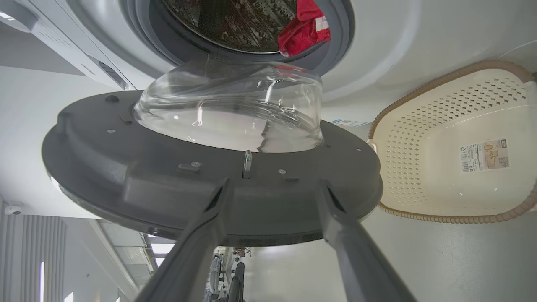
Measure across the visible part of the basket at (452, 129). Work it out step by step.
Actual size ~ 23.5 cm
Edge pixels: (452, 72), (452, 222)
Size in pixels = 222 - 72 = 150 px
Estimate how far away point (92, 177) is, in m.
0.15
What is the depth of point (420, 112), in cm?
43.4
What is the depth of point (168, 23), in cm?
35.9
